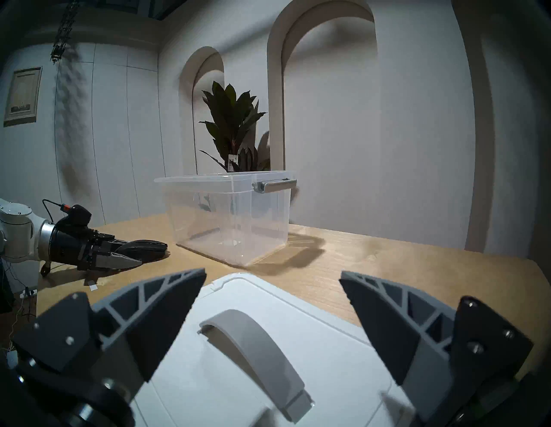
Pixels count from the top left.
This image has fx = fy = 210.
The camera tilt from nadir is 79 deg.
